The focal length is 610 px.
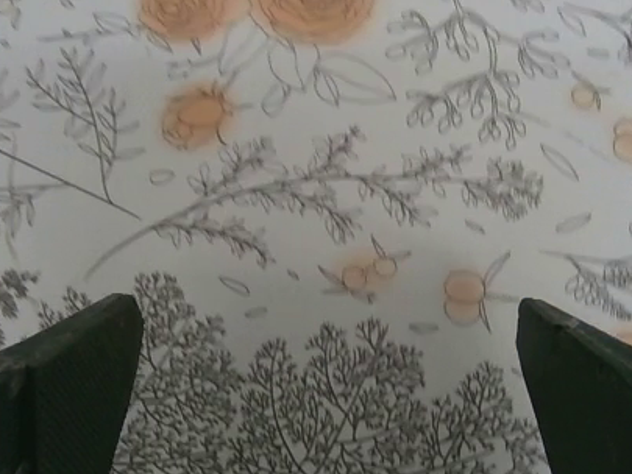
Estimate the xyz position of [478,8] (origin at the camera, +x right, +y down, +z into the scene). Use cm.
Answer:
(5.1, -7.2, 19.1)

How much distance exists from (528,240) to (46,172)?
0.141 metres

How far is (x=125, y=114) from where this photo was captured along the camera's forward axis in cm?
18.4

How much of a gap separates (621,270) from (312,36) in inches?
4.50

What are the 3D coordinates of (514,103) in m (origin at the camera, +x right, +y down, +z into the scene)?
(0.060, -0.040, 0.183)

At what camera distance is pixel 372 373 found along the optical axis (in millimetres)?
165

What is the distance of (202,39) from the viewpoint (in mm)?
190

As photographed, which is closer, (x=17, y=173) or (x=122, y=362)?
(x=122, y=362)

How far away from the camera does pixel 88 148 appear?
0.181m

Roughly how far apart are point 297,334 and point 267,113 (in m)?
0.066

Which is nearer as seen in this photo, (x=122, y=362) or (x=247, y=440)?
(x=122, y=362)

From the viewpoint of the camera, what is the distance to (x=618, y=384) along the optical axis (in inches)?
3.80

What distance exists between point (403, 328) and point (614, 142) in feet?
0.277

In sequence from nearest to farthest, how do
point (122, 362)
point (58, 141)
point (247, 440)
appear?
point (122, 362), point (247, 440), point (58, 141)

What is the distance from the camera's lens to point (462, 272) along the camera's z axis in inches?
6.73

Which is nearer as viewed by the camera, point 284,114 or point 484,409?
point 484,409

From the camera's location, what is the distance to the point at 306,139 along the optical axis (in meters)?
0.181

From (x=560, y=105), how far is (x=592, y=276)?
0.172 ft

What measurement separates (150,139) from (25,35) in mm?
55

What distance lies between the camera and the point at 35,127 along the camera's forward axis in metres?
0.183

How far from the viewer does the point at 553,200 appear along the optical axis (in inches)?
6.91

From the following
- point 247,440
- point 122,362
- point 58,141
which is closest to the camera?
point 122,362

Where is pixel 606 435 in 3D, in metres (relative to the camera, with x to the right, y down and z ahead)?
(0.049, 0.033, 0.102)
